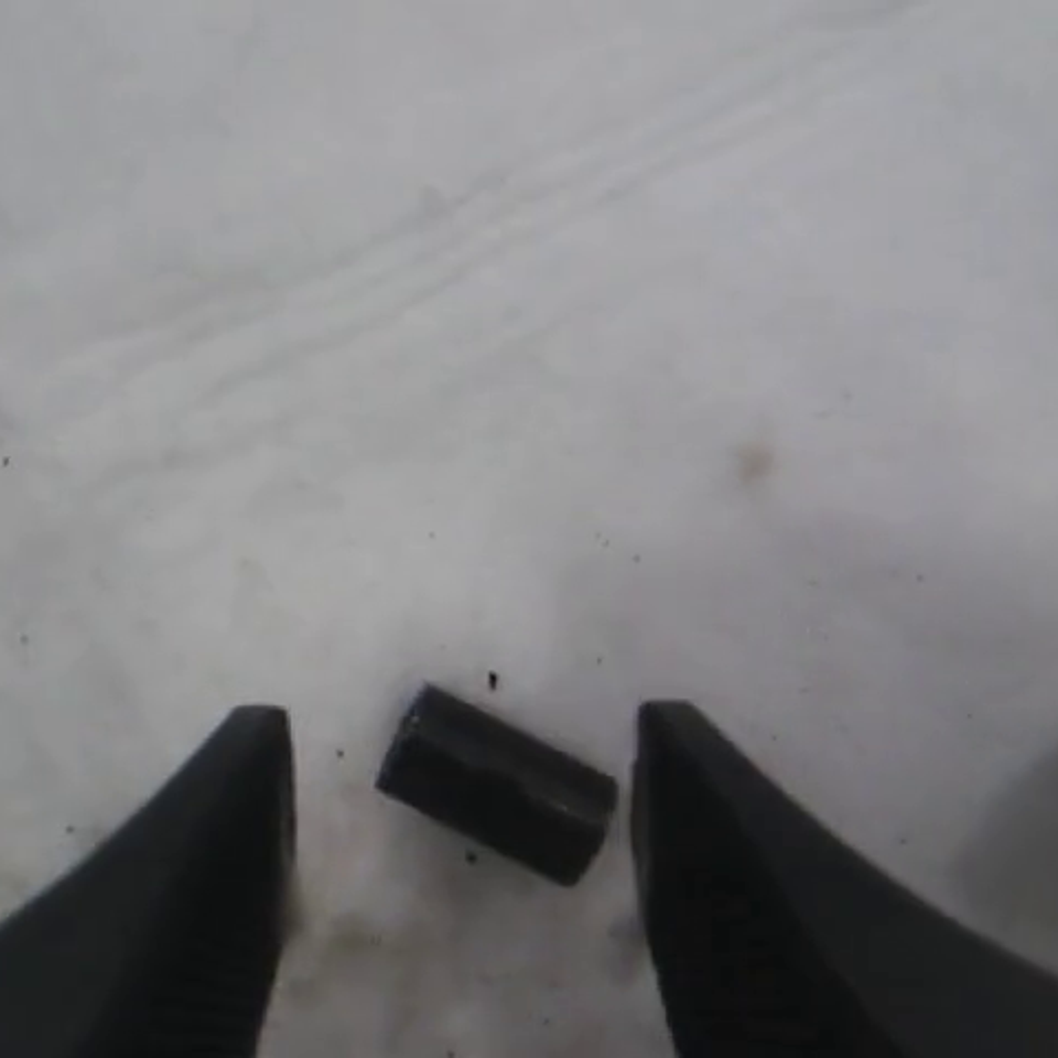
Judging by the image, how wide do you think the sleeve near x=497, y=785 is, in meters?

0.018m

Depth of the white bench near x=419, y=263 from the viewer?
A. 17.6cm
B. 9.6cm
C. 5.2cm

A.

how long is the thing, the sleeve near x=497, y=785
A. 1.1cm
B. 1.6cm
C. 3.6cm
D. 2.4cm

C.

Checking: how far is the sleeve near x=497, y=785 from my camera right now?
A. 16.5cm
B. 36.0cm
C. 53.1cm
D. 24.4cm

A.

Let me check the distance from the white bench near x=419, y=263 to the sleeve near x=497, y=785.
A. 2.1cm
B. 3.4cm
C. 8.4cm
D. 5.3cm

C.

